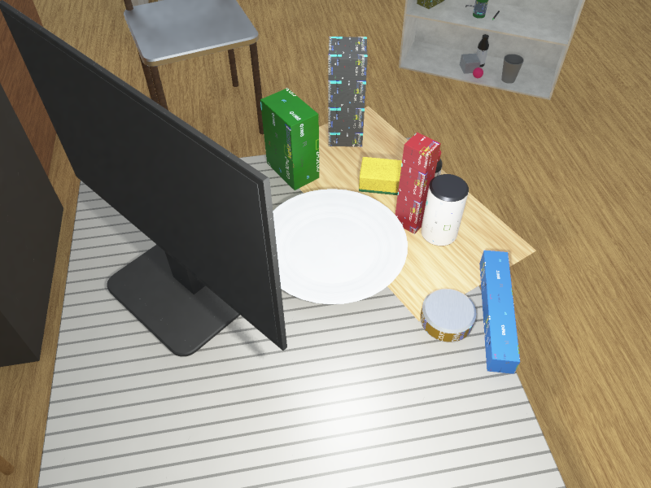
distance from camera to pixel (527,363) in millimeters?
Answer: 1783 millimetres.
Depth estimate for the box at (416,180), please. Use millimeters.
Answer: 967 millimetres.
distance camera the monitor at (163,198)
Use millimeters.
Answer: 763 millimetres.
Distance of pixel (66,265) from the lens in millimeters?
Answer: 2038 millimetres.
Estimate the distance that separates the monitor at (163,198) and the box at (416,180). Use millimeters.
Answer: 422 millimetres.
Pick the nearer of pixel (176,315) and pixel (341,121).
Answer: Pixel (176,315).
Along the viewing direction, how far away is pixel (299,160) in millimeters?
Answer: 1087 millimetres.
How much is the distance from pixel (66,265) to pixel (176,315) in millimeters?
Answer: 1291 millimetres.
